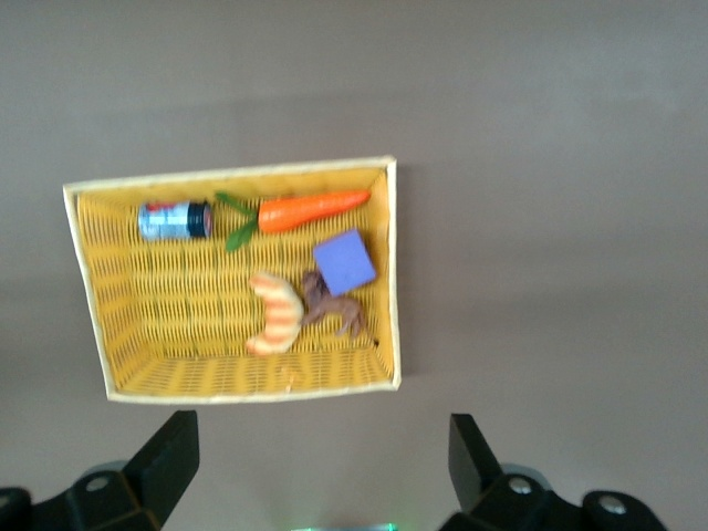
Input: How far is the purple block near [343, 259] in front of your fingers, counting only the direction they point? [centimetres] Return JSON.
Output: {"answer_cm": 36.2}
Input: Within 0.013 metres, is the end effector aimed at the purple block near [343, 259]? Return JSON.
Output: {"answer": false}
